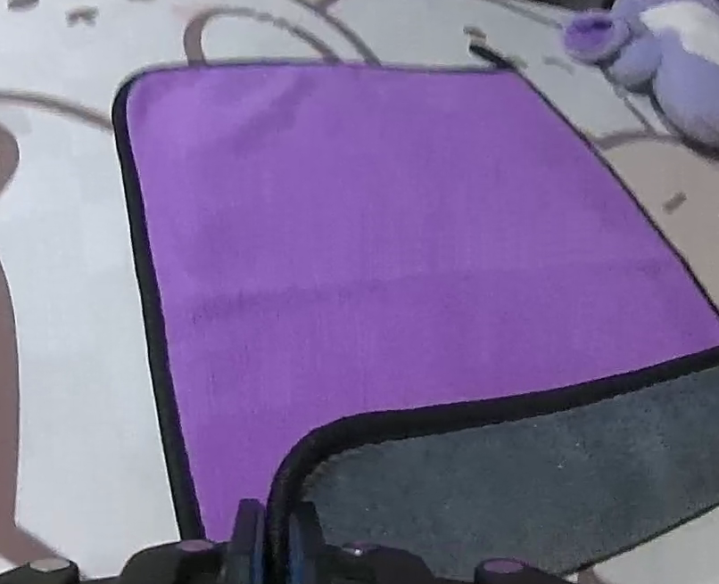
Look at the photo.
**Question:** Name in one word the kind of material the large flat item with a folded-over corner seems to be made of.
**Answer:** Fabric

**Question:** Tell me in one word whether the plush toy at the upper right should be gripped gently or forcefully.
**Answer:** Gently

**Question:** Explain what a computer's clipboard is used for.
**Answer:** A clipboard temporarily holds copied or cut data so that it can be pasted elsewhere.

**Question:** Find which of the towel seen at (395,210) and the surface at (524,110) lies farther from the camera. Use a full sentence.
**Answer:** Out of the towel seen at (395,210) and the surface at (524,110), the one further from the camera is the surface at (524,110).

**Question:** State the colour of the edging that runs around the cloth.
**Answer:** The edging around the cloth is black.

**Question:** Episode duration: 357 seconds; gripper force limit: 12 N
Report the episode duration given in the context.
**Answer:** 357 seconds

